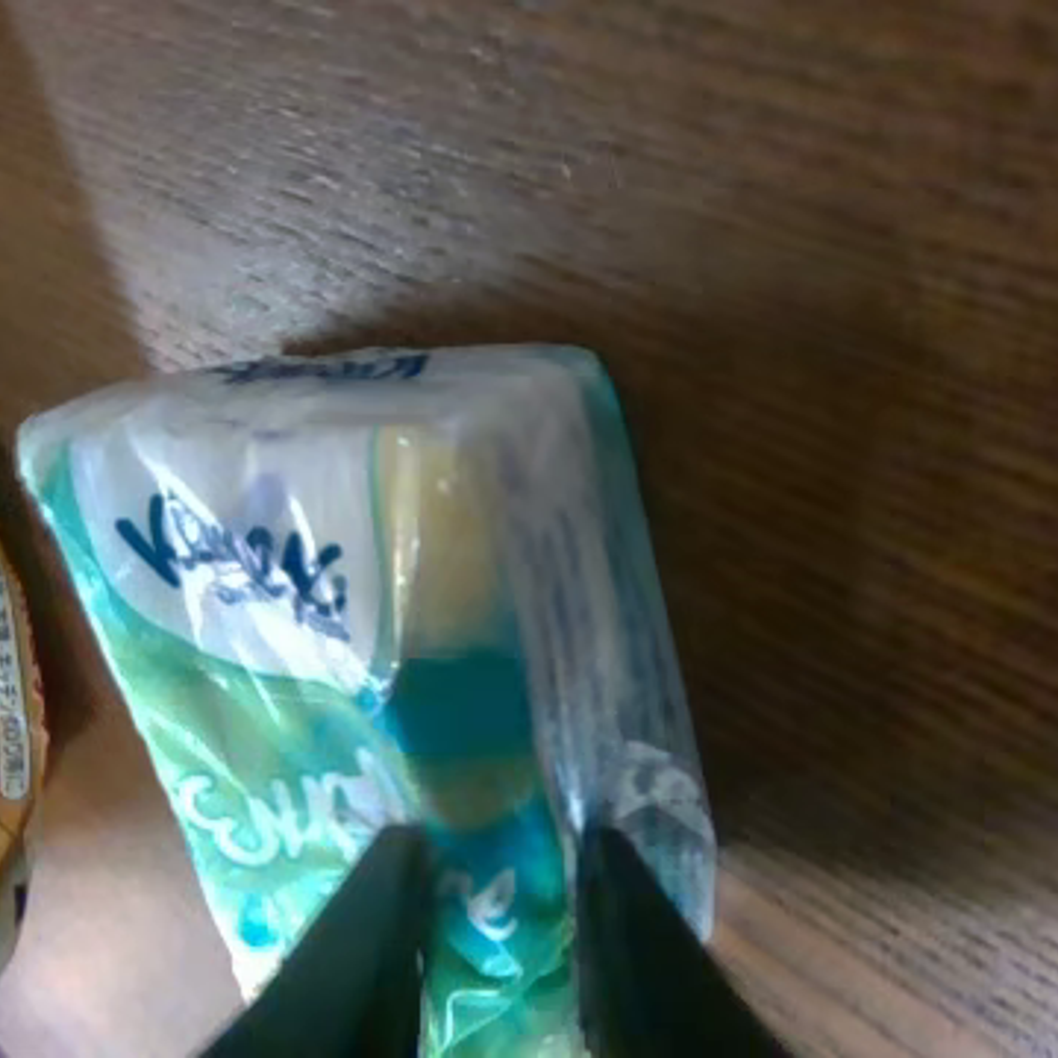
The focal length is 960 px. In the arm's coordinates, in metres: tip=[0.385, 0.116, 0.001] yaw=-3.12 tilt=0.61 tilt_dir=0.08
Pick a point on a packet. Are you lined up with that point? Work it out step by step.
Packet: at (348, 524)
Where the gripper would land if lowered straight down: (503, 875)
Error right in the image ≈ -0.009 m
Error up in the image ≈ 0.039 m
Image right, in the arm's axes = (cos(yaw), sin(yaw)) = (cos(-3.12), sin(-3.12)) = (-1.000, -0.022)
Image up, in the arm's axes = (-sin(yaw), cos(yaw)) = (0.022, -1.000)
Move = error right × image right + error up × image up = -0.009 × (-1.000, -0.022) + 0.039 × (0.022, -1.000) = (0.010, -0.039) m
Target = tip + move = (0.385, 0.116) + (0.010, -0.039) = (0.395, 0.077) m
Distance to move = √(0.010² + (-0.039)²) = 0.040 m
Lined up (within 0.02 m)? 0.040 ≥ 0.02, so no
